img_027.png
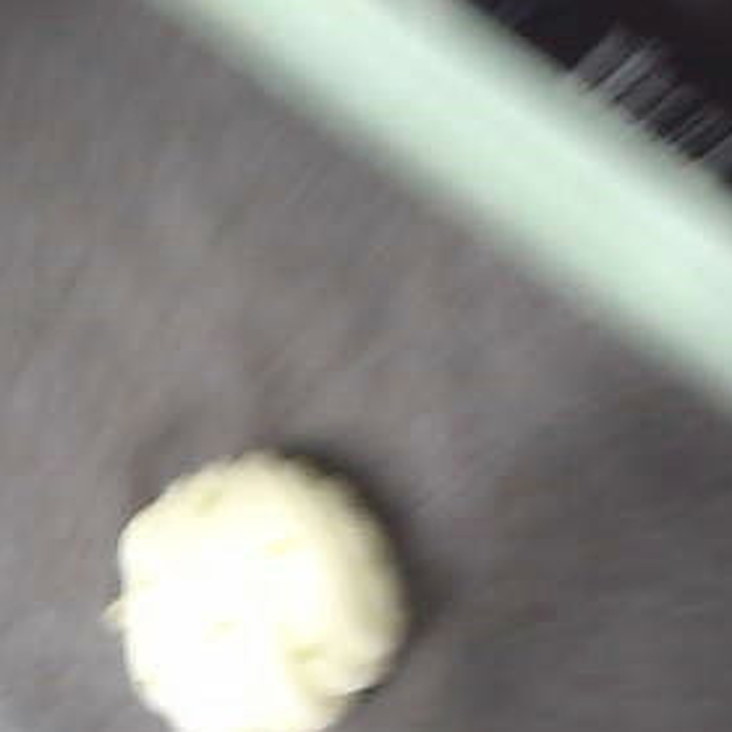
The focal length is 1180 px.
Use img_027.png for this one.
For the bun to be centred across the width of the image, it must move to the right.
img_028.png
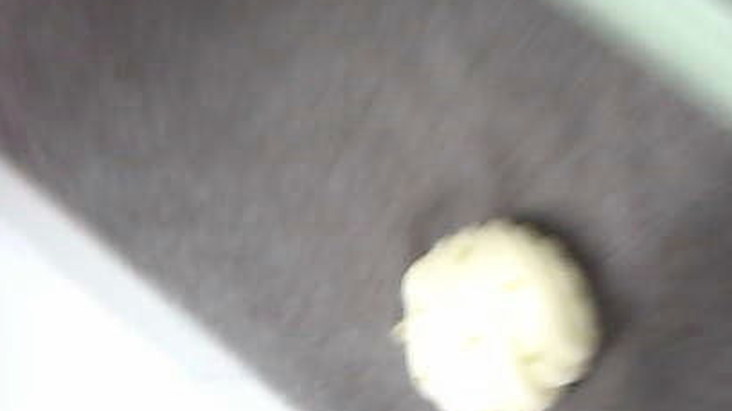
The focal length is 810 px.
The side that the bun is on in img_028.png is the right.
